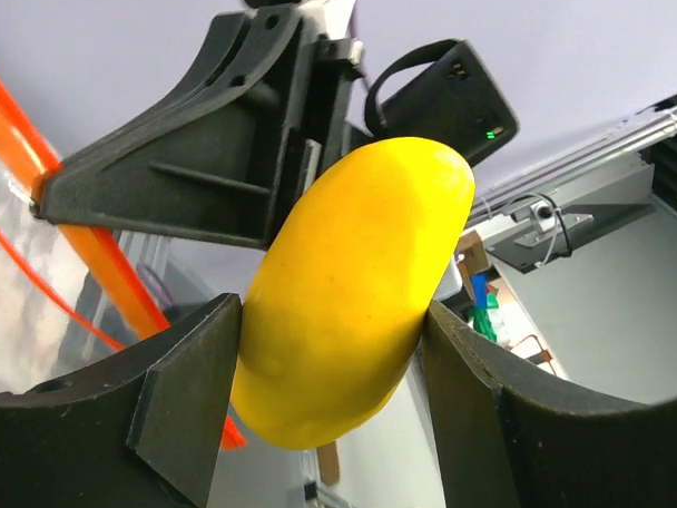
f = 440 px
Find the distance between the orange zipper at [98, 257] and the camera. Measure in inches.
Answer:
5.9
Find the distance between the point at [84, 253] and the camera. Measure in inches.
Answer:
5.8
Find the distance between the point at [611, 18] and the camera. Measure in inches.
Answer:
24.5
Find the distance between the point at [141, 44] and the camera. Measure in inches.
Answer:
21.5
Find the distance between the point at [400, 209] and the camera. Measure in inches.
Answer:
4.9
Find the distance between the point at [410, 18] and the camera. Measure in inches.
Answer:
22.4
